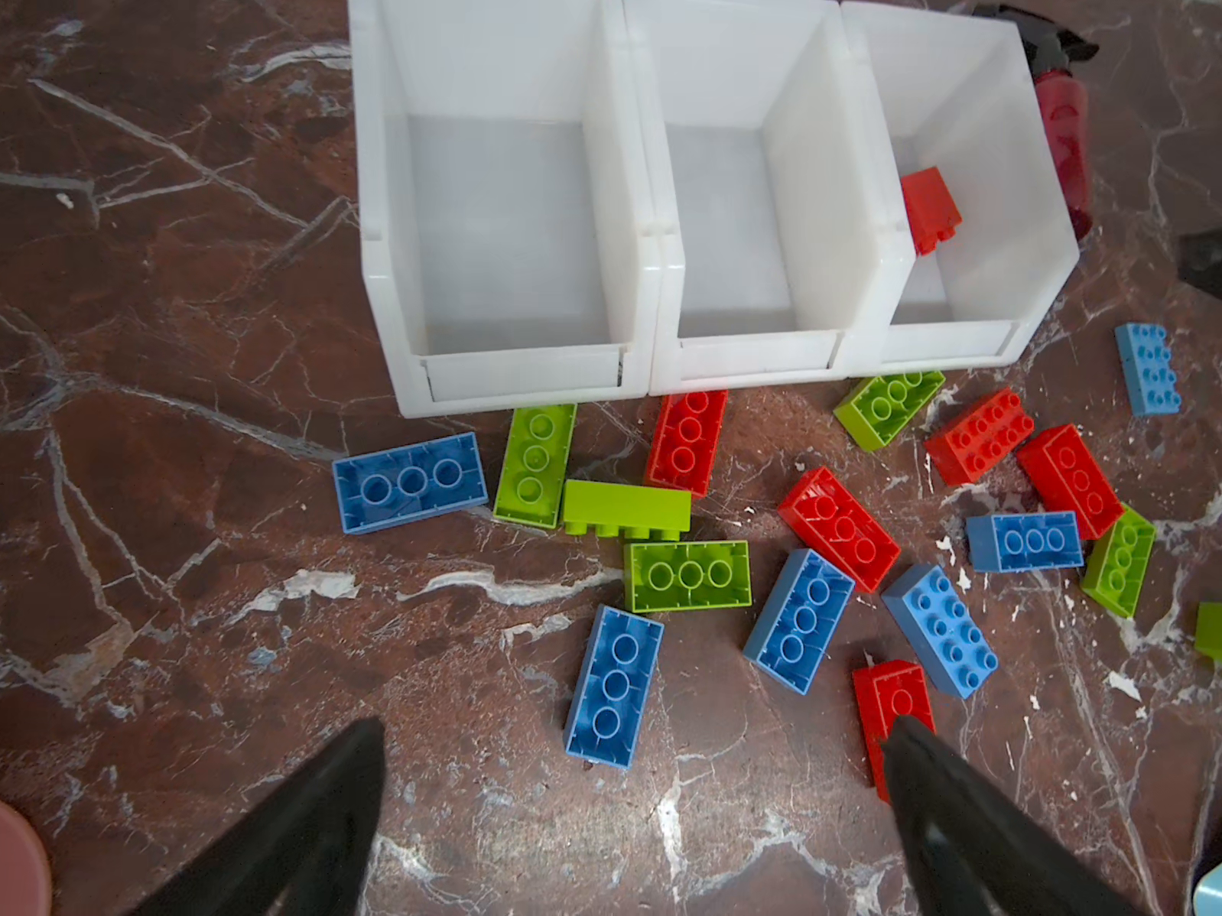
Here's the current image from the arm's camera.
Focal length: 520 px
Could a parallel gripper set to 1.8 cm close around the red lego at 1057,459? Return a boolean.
False
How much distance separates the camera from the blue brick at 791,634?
I'd say 27.1 cm.
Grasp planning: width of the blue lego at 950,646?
It measures about 3.6 cm.
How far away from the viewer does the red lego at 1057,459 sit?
33.0 cm from the camera.
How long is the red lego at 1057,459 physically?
Somewhere around 7.2 cm.
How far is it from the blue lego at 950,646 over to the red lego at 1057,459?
Roughly 14.2 cm in a straight line.
